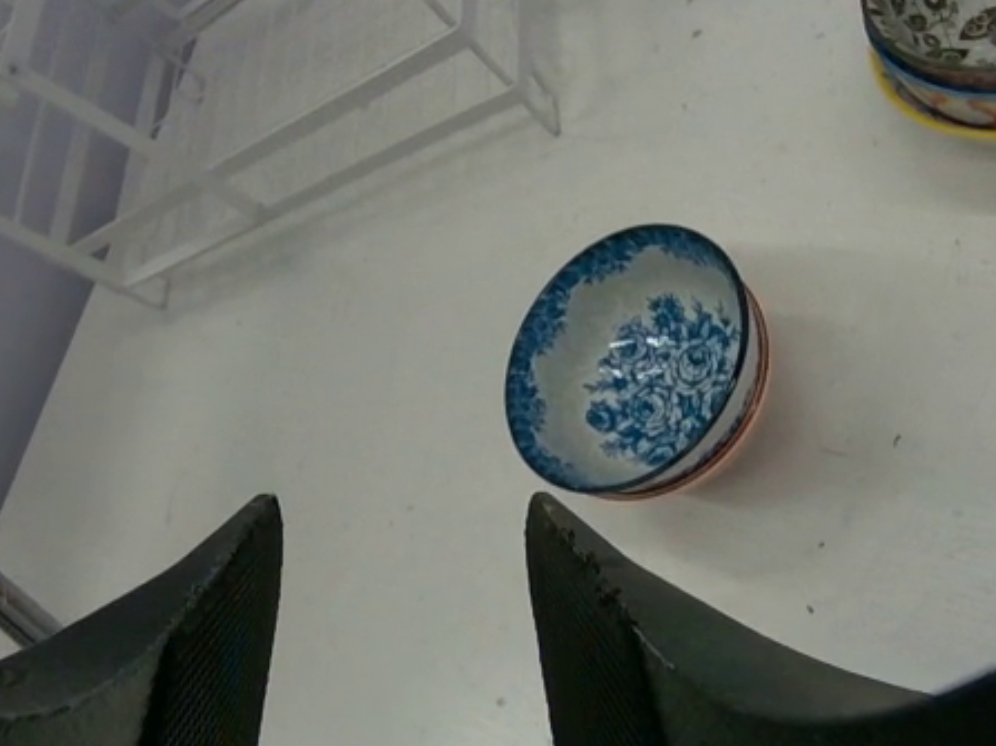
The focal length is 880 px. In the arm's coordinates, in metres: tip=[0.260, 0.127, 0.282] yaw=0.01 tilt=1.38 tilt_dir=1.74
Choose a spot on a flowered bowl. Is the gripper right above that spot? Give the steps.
Flowered bowl: pixel (636, 352)
Going straight down, the gripper lands at: (852, 664)
Error right in the image ~ -0.056 m
Error up in the image ~ 0.139 m
Image right, in the arm's axes = (cos(yaw), sin(yaw)) = (cos(0.01), sin(0.01)) = (1.000, 0.010)
Image up, in the arm's axes = (-sin(yaw), cos(yaw)) = (-0.010, 1.000)
Move = error right * image right + error up * image up = -0.056 * (1.000, 0.010) + 0.139 * (-0.010, 1.000) = (-0.057, 0.138) m
New position = tip + move = (0.260, 0.127) + (-0.057, 0.138) = (0.203, 0.265) m
Length of the move = sqrt((-0.057)**2 + 0.138**2) = 0.149 m
Lined up (within 0.02 m)? 0.149 >= 0.02, so no
